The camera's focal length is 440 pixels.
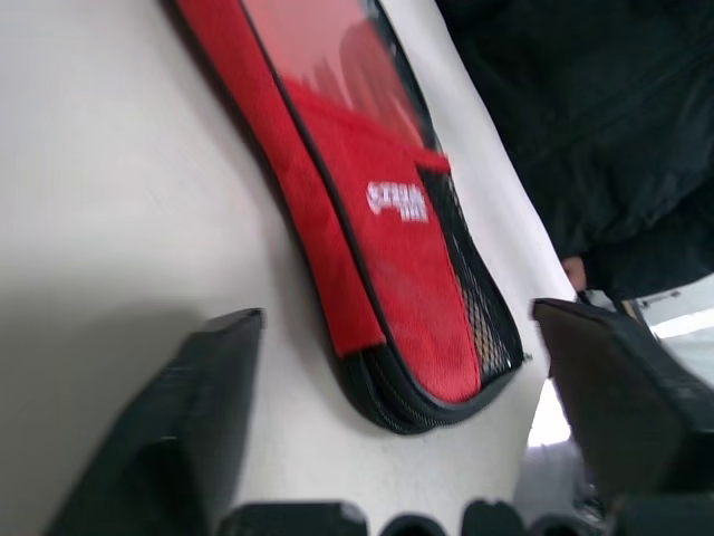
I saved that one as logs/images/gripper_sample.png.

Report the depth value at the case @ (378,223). roughly 15.1 cm
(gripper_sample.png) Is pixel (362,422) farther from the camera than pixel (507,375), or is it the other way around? pixel (507,375)
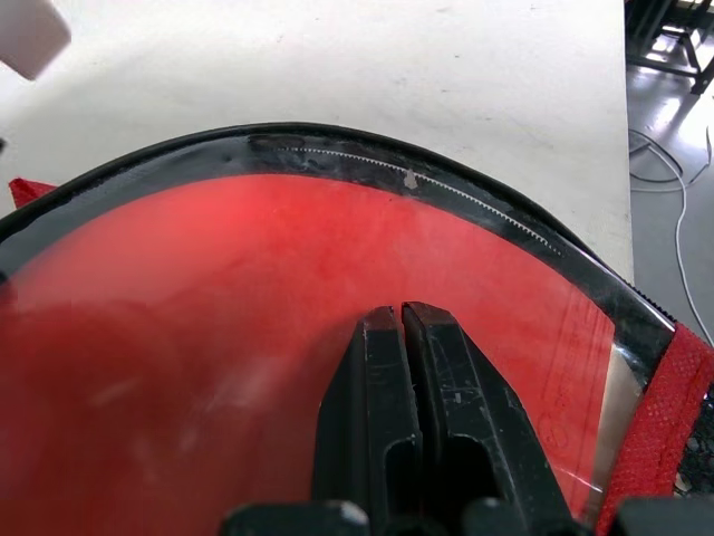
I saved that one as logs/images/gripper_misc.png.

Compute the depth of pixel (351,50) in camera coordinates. roughly 22.7 cm
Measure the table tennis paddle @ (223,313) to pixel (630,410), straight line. roughly 10.2 cm
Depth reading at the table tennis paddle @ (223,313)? roughly 10.8 cm
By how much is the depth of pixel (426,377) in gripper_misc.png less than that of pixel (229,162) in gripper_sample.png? 6.2 cm
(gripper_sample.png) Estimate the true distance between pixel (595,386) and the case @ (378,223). roughly 8.8 cm
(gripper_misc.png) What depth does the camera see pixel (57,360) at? roughly 10.0 cm
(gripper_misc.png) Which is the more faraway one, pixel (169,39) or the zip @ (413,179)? pixel (169,39)
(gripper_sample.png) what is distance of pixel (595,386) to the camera roughly 8.0 cm
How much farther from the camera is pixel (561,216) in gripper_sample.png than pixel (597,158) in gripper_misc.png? 51.9 cm
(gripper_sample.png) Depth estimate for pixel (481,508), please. roughly 6.1 cm
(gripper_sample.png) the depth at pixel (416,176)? roughly 20.4 cm
